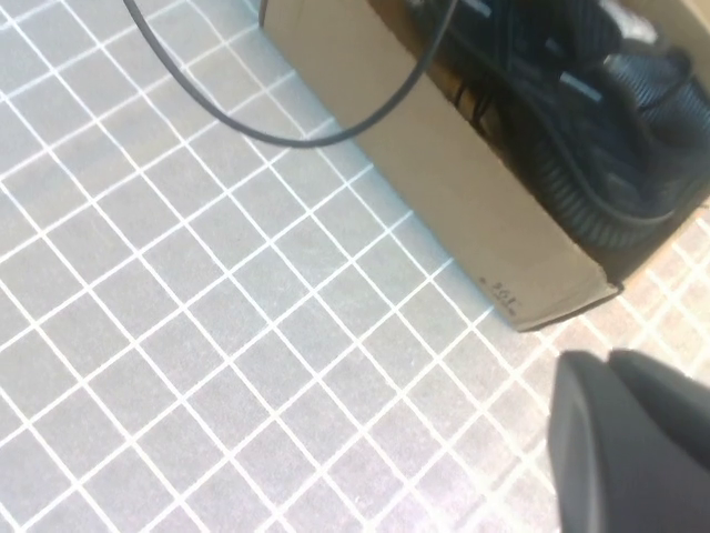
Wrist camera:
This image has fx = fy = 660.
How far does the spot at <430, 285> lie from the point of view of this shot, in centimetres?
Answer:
approx. 50.6 centimetres
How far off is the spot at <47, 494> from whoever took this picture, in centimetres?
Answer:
approx. 40.3 centimetres
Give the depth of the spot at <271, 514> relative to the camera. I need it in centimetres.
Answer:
approx. 43.0 centimetres
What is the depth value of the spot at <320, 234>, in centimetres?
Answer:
approx. 49.6 centimetres
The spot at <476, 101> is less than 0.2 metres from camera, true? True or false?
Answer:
false
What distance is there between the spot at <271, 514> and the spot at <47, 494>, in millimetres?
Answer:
approx. 136 millimetres
